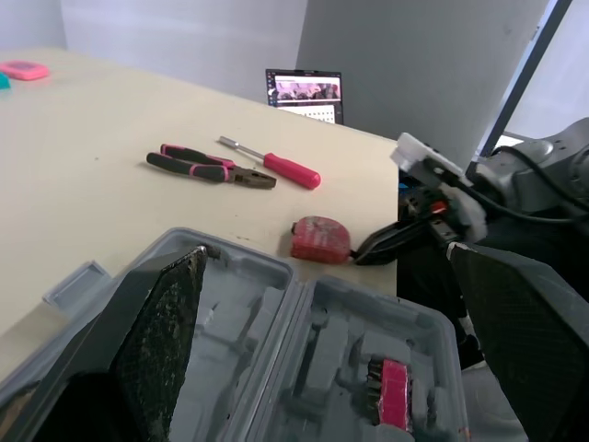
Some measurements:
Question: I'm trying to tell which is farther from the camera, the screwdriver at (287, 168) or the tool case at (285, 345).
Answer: The screwdriver.

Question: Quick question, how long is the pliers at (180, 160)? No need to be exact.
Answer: ~145 millimeters.

